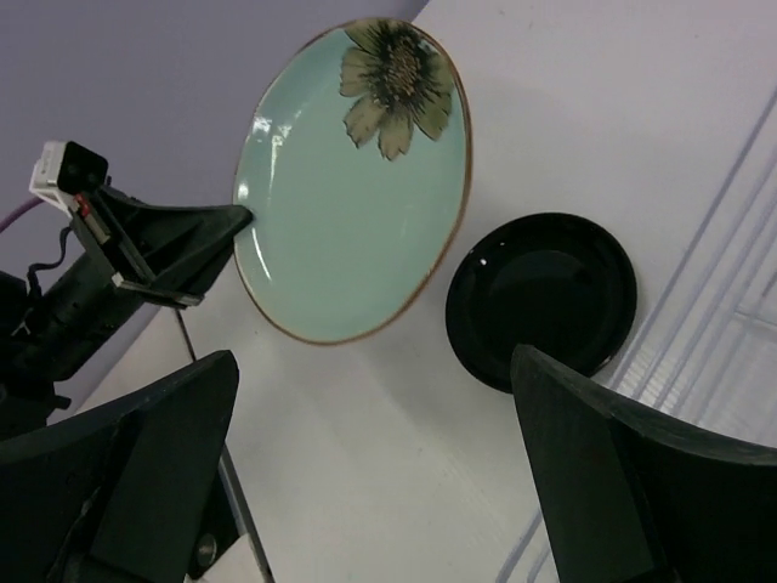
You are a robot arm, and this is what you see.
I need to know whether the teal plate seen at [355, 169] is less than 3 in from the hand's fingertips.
no
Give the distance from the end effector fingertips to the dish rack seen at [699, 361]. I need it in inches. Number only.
10.1
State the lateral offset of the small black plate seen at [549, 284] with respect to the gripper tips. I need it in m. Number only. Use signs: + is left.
-0.132
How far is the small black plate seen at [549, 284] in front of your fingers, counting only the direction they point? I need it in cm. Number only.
16.9
